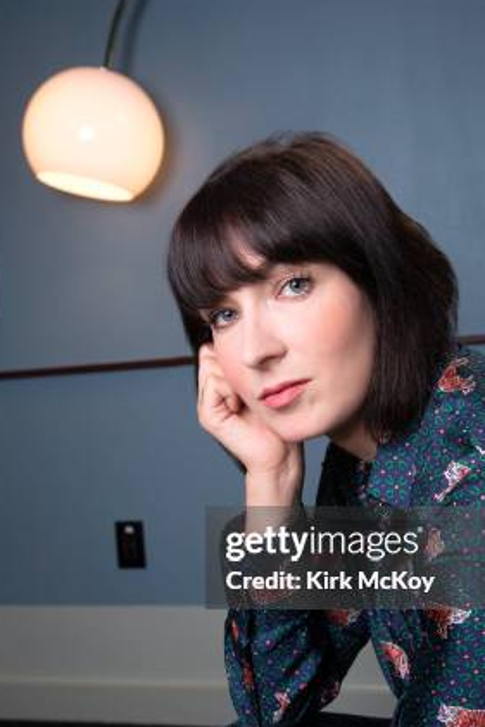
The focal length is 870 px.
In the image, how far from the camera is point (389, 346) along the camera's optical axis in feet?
3.46

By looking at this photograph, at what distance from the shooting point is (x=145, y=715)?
2465 mm

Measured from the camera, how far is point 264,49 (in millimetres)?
2240

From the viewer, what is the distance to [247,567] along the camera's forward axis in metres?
1.18

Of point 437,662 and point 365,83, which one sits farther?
point 365,83

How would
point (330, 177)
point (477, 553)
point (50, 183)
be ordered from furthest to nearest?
point (50, 183) > point (330, 177) > point (477, 553)

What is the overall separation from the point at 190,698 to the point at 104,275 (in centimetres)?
120

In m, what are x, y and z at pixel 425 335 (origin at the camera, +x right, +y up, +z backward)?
(0.23, 0.03, -1.07)

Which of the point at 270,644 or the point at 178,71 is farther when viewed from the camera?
the point at 178,71

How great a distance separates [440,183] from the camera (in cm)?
213

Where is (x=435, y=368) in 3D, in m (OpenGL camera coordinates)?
(0.24, -0.01, -1.07)

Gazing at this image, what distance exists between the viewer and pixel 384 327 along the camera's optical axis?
41.8 inches

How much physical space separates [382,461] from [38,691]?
1883 millimetres

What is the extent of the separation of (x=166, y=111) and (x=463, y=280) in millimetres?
896

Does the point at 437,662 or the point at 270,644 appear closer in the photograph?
the point at 437,662

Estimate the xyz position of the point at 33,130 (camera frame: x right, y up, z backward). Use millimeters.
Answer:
(-479, 535, -2037)

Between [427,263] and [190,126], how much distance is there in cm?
134

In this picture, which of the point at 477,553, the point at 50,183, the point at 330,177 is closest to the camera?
the point at 477,553

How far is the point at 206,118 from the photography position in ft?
7.52

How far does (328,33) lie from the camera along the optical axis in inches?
86.2

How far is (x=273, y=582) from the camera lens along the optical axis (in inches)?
45.9

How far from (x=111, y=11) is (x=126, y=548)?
1466 mm

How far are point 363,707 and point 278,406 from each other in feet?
4.94
